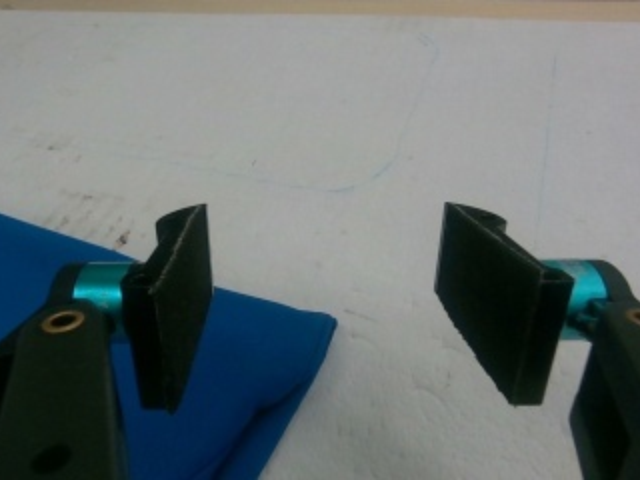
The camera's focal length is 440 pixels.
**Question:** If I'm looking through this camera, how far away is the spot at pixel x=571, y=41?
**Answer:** Estimated at 29.8 cm.

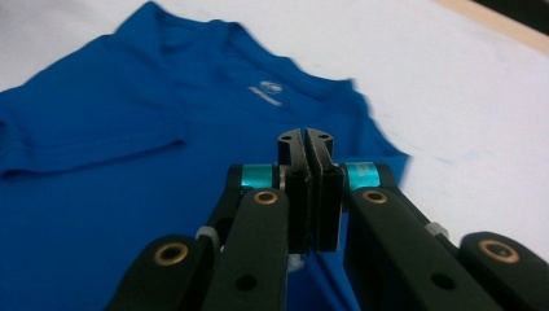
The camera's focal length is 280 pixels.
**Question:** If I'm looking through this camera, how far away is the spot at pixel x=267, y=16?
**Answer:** Estimated at 28.5 cm.

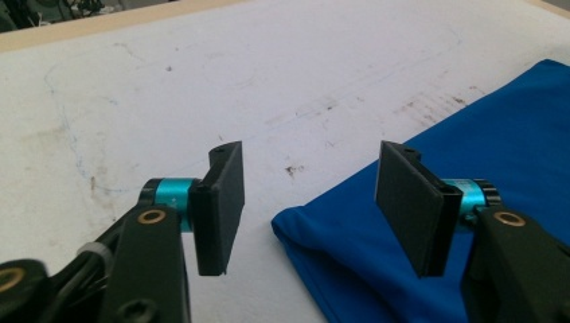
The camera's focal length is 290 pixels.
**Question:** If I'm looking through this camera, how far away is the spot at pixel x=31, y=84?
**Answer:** Estimated at 23.9 cm.

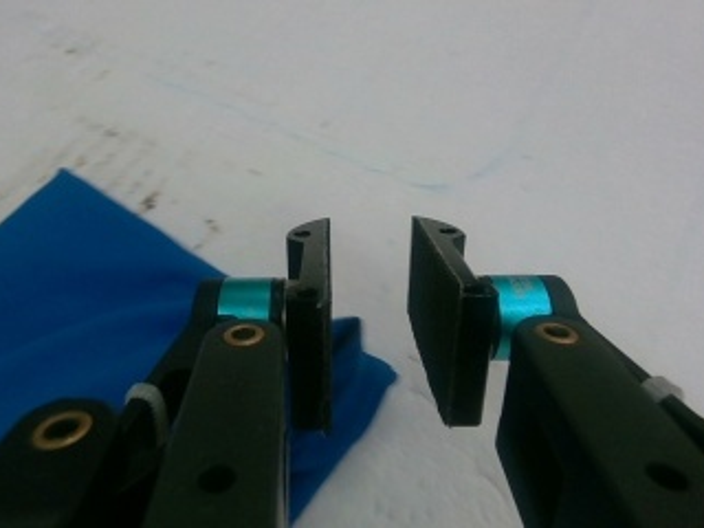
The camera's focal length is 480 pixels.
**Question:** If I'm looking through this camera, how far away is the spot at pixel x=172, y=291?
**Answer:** Estimated at 17.1 cm.

